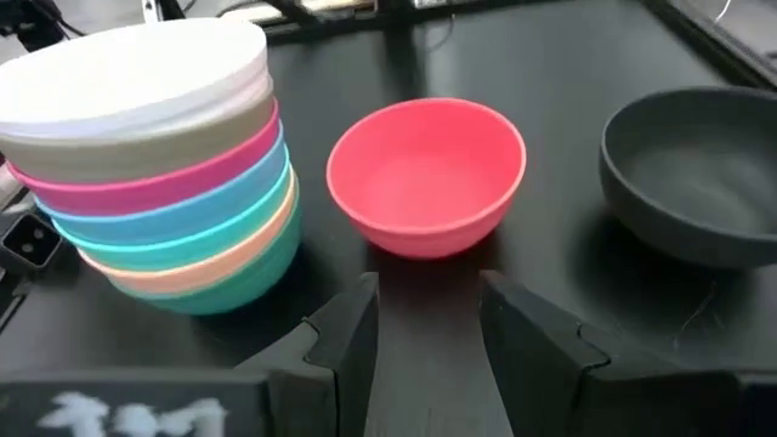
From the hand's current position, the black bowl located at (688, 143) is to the right.
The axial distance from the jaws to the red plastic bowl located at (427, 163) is 25.9 cm.
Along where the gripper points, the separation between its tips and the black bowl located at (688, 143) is 21.6 cm.
